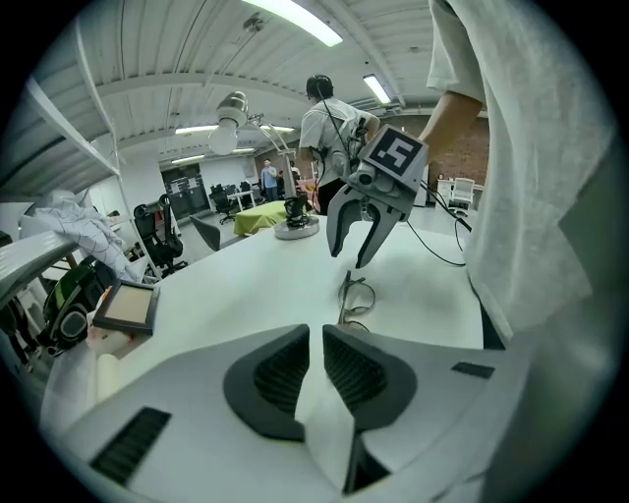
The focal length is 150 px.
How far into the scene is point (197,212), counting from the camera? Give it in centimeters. Roughly 491.4 centimeters from the viewpoint.
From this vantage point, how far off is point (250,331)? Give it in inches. Looks like 7.0 inches.
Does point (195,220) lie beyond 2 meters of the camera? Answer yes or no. no
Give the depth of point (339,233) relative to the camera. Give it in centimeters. Roughly 21.7 centimeters.
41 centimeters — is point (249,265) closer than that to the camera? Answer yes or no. yes
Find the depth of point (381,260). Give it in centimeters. I'd say 28.4 centimeters.
